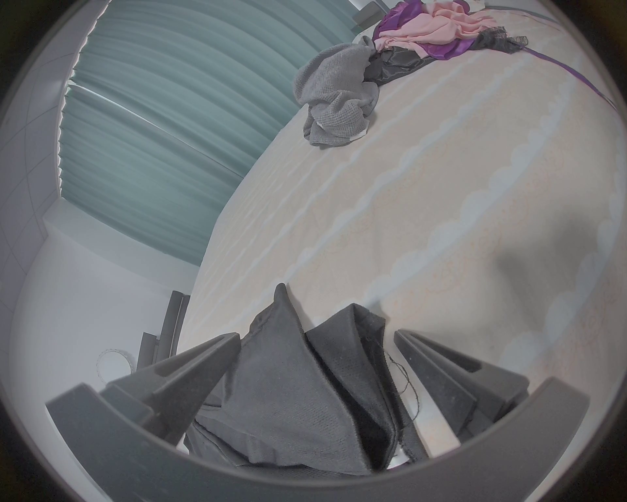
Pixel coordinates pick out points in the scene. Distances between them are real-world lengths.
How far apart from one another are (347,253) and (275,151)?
693mm

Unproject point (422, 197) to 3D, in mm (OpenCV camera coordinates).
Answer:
(80, -40, 109)

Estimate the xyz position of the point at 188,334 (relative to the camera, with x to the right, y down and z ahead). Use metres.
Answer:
(-0.525, 0.348, 0.564)

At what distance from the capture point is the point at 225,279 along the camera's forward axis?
0.39 m

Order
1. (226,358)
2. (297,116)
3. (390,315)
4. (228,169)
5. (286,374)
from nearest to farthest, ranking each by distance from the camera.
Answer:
(226,358), (390,315), (286,374), (297,116), (228,169)

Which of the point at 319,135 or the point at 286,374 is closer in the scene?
the point at 286,374

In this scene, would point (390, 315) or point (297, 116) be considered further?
point (297, 116)

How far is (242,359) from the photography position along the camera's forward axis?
17.5 cm

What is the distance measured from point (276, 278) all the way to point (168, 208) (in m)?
2.20

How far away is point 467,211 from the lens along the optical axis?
0.266ft

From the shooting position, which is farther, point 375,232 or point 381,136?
point 381,136

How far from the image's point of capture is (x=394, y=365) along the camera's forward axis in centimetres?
8.0

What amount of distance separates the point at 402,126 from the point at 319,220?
0.15m

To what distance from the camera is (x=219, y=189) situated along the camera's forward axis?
1518mm

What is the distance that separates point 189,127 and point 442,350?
1834 millimetres

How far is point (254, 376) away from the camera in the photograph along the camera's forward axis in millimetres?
145

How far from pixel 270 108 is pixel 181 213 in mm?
1504

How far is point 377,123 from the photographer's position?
18.6cm

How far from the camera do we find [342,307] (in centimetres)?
12.3

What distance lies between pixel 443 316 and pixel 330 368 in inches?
2.92

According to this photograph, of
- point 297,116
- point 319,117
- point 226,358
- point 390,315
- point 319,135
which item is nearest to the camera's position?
point 226,358

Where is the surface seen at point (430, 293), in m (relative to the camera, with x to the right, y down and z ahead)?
(0.067, 0.024, 0.084)

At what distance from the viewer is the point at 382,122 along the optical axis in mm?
180
